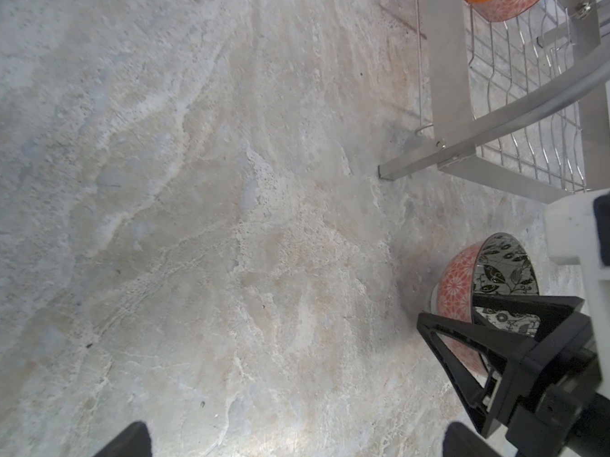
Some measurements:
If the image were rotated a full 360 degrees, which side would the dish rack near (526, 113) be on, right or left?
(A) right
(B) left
(A) right
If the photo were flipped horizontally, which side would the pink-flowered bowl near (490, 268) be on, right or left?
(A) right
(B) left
(B) left
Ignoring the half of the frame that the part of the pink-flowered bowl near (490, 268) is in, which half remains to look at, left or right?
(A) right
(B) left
(B) left
